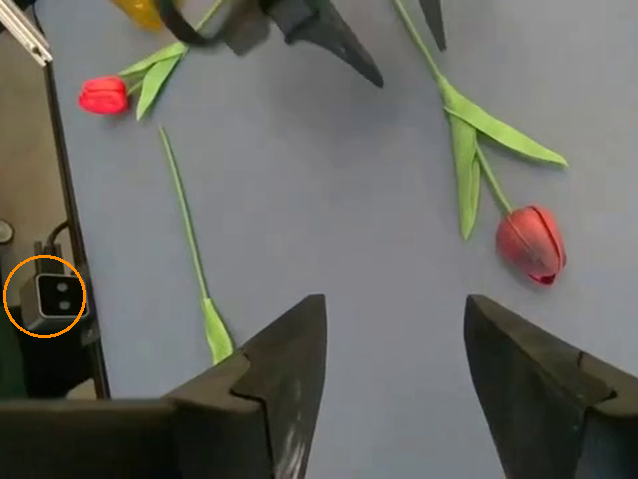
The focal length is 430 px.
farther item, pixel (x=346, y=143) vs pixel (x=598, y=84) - pixel (x=346, y=143)
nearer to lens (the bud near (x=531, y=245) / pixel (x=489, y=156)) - the bud near (x=531, y=245)
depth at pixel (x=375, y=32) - 35.2 centimeters
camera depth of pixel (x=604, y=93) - 26.3 centimeters
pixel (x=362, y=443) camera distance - 29.8 centimeters
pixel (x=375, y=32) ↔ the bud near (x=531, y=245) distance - 22.0 centimeters
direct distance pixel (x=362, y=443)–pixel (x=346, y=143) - 22.7 centimeters
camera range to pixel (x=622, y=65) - 26.1 centimeters
